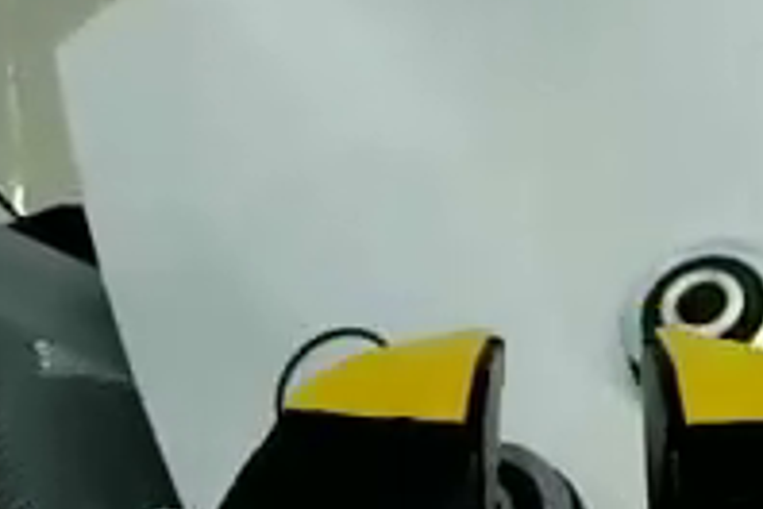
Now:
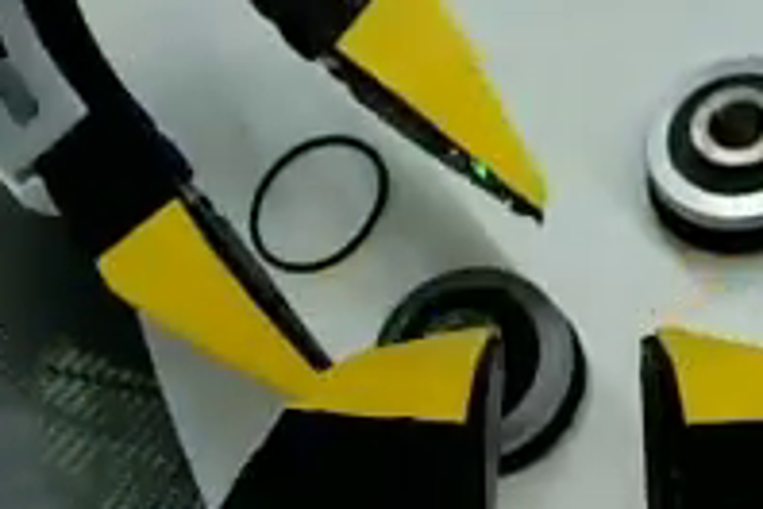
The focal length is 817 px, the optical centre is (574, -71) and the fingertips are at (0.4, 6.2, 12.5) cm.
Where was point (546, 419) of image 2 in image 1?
out of view
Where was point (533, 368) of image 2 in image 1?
out of view
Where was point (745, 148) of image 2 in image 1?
[709, 323]
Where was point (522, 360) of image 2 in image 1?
out of view
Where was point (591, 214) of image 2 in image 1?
[579, 388]
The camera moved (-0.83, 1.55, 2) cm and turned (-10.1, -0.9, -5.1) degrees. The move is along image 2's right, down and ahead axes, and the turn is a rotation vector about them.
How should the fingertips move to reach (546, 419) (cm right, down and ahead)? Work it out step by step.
Same point in image 1: out of view, so can't triangulate
Estimated depth ≈ 13.1 cm
Right of the camera ≈ -0.5 cm
Down from the camera ≈ 9.0 cm
From the fingertips = (right, down, depth) − fingertips = (-0.5, 9.0, 13.1) − (0.4, 6.2, 12.5) = (-0.9, 2.8, 0.6) cm
Would closing now pinch that exact spot? no
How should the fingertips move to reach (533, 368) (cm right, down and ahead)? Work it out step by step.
Same point in image 1: out of view, so can't triangulate
Estimated depth ≈ 13.6 cm
Right of the camera ≈ -0.8 cm
Down from the camera ≈ 8.1 cm
From the fingertips = (right, down, depth) − fingertips = (-0.8, 8.1, 13.6) − (0.4, 6.2, 12.5) = (-1.2, 1.9, 1.1) cm
Would closing now pinch that exact spot? no
